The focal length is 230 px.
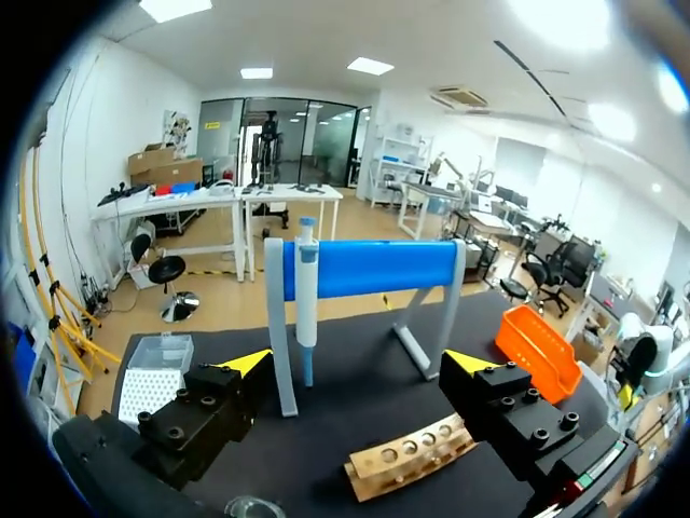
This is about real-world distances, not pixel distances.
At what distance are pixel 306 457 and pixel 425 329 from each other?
0.406 meters

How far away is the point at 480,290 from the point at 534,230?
0.946 m

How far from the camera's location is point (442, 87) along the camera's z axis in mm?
2783

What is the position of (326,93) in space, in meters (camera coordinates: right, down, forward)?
(-0.738, -4.249, 4.260)

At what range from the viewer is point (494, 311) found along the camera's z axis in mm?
652

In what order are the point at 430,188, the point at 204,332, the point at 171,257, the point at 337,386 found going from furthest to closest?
the point at 430,188 > the point at 171,257 > the point at 204,332 > the point at 337,386

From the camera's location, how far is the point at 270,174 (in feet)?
8.721

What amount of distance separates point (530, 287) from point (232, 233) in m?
4.018

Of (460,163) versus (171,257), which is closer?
(171,257)

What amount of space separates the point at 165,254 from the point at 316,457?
2.205 meters

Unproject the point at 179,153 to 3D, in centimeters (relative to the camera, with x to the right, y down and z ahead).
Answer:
(-341.3, -224.5, 297.9)

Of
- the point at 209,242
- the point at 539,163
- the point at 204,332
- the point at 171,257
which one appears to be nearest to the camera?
the point at 204,332

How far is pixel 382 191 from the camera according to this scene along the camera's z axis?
4.469 metres

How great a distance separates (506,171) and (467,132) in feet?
4.698

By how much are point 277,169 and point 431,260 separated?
3.002 meters

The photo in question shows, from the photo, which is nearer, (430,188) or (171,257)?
(171,257)

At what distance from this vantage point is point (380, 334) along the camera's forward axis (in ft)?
1.699

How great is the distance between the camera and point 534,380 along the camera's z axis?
390 millimetres

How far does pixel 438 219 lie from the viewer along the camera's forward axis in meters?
4.555

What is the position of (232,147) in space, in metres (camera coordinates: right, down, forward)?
(-2.958, -2.925, 4.283)

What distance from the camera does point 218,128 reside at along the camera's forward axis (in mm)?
3918

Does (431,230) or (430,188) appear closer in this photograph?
(430,188)

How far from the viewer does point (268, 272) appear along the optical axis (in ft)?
0.786
